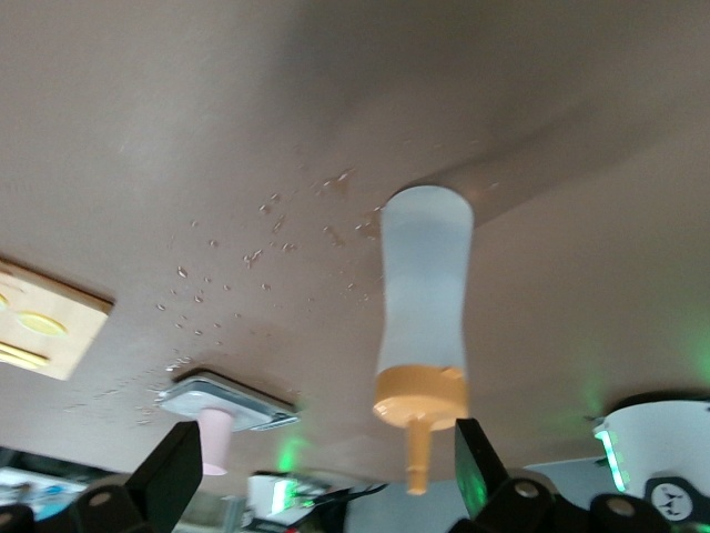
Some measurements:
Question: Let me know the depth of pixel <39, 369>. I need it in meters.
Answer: 0.692 m

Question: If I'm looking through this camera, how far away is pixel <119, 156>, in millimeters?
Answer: 327 mm

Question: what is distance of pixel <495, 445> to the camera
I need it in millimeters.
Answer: 789 mm

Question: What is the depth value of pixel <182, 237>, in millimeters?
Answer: 399 mm

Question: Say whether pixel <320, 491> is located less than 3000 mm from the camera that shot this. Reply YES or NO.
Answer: YES

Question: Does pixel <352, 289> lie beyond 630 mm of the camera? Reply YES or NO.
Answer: NO

